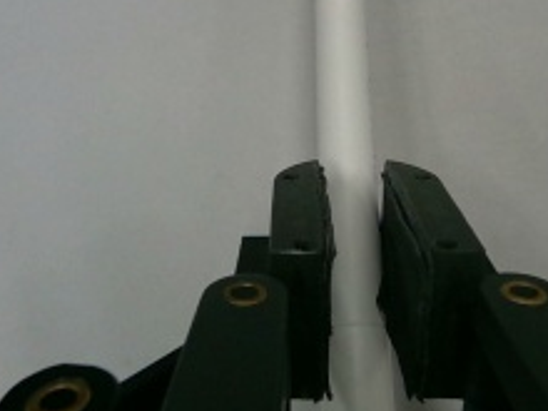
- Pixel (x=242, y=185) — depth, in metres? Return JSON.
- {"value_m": 0.141}
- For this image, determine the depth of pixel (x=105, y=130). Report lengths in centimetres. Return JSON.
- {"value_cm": 15.7}
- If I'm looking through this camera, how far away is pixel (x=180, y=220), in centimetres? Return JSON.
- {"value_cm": 14.0}
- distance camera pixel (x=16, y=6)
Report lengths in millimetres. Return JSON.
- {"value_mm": 187}
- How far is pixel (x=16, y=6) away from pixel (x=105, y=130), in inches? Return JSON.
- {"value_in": 2.7}
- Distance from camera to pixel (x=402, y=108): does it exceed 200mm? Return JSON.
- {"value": false}
